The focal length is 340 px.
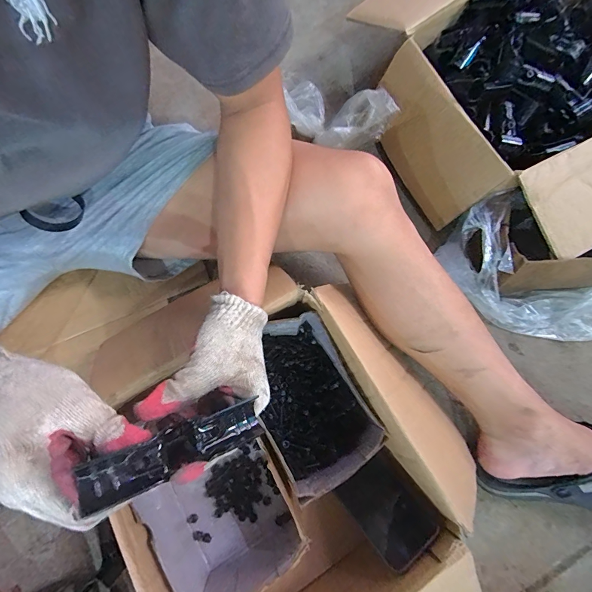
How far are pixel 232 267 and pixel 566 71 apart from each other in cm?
57.5

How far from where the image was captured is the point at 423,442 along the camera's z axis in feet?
1.210

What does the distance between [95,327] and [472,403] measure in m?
0.546

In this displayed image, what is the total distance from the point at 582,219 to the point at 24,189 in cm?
68.6

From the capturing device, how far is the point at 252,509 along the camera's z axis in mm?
446

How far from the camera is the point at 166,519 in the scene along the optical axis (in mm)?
414

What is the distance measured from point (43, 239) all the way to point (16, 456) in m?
0.275

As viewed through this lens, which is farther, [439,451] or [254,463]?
[254,463]

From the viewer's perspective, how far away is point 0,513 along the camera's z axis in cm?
45.3

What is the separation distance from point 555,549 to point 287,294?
19.70 inches

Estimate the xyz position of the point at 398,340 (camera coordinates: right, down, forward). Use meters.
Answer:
(0.132, 0.058, 0.439)

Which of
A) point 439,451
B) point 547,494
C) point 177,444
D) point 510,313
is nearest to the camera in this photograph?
point 177,444

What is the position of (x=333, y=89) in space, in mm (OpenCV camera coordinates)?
(75, -413, 676)

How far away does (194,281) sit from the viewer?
54.1 cm

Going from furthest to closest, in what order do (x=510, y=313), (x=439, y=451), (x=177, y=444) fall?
(x=510, y=313), (x=439, y=451), (x=177, y=444)

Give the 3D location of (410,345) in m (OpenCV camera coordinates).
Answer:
(0.147, 0.063, 0.433)

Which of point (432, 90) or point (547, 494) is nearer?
point (547, 494)

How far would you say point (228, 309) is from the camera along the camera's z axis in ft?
1.018

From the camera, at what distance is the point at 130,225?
1.384 feet

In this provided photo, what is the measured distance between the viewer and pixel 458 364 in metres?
0.418

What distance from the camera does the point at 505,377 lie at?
0.415 meters

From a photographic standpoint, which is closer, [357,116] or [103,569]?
[103,569]

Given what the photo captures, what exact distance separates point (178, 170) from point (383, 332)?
32.7cm
